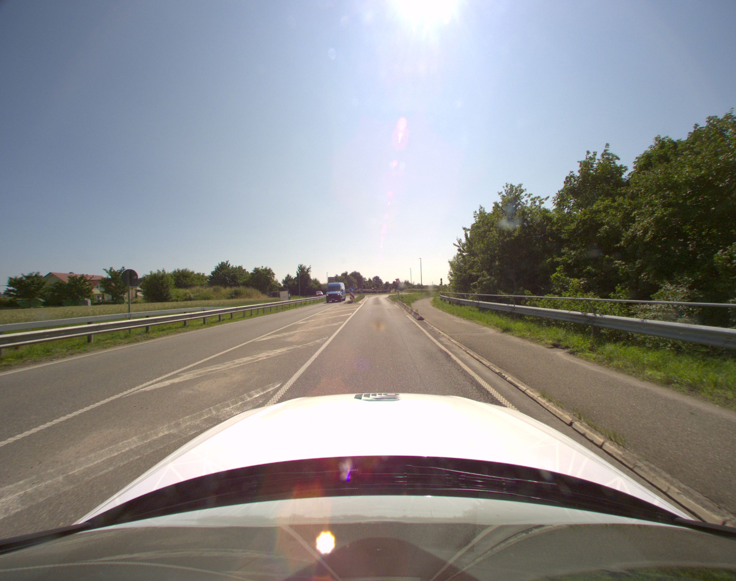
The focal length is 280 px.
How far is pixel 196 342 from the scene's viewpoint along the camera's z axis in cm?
848

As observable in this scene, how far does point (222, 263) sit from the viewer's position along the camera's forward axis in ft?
235

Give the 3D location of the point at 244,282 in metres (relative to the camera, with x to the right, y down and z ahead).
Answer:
(-31.98, -1.68, 68.22)

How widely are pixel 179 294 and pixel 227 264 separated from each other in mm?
15617

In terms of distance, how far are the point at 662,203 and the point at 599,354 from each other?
4963 millimetres

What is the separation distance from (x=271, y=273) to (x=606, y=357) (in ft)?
214

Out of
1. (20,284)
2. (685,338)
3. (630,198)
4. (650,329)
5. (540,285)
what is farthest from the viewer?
(20,284)

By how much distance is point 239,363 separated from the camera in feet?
19.0

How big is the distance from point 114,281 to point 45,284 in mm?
10870

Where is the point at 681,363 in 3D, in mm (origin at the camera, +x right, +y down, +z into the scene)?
(5031, 1207, 4498)

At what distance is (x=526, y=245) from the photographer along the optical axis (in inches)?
627

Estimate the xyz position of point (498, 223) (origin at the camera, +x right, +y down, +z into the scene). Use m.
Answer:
(6.89, -3.54, 15.15)

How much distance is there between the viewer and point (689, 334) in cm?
473

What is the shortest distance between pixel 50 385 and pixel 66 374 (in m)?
0.74

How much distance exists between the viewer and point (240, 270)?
73.7 m

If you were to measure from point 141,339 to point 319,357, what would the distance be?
688 cm

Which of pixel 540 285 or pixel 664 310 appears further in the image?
pixel 540 285

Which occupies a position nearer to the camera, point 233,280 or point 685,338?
point 685,338

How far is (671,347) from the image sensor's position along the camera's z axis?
219 inches

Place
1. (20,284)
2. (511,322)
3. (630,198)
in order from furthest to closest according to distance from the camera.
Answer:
(20,284), (511,322), (630,198)

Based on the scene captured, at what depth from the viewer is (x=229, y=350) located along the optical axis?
23.5ft

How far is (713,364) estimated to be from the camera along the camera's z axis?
4.34 meters

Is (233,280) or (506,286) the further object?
(233,280)
